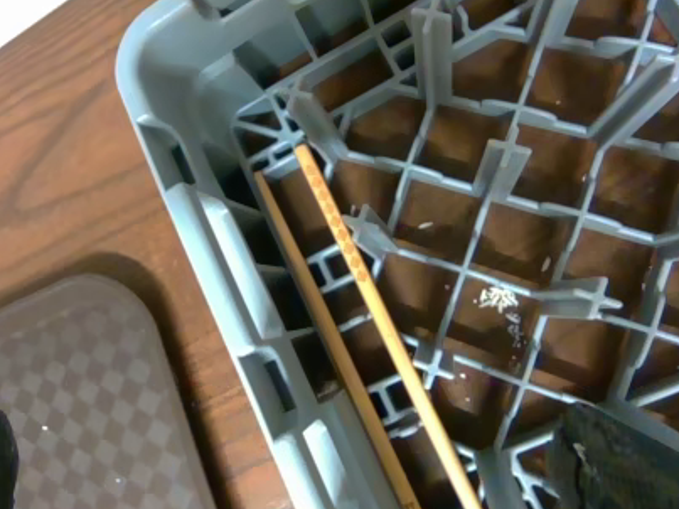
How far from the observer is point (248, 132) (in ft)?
0.924

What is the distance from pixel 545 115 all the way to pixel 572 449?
18.9 centimetres

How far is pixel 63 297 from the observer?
0.302 meters

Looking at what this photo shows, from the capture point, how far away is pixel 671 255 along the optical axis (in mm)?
236

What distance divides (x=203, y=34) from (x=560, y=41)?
15.8 cm

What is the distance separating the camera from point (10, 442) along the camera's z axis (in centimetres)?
8.8

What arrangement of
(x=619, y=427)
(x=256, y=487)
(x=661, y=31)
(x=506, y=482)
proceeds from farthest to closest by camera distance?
(x=256, y=487) → (x=661, y=31) → (x=506, y=482) → (x=619, y=427)

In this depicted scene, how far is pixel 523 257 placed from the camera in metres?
0.263

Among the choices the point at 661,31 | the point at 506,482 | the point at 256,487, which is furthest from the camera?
the point at 256,487

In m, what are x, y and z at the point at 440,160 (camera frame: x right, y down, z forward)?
(0.048, -0.046, 0.275)

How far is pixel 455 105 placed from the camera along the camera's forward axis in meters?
0.267

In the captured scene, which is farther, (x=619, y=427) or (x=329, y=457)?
(x=329, y=457)

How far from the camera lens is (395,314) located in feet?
0.893

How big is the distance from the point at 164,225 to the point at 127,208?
27 millimetres

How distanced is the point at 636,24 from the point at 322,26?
13.9cm

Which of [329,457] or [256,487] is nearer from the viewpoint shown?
[329,457]

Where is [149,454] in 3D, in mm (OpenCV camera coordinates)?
(-104, 109, 288)

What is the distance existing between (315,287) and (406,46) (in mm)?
124

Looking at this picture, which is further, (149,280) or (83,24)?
(83,24)

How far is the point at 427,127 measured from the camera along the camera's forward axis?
0.870 feet

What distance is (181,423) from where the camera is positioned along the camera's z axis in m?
0.284

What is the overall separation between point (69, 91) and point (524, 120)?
26.1cm

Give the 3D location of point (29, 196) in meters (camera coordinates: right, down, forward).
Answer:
(-0.193, -0.036, 0.320)
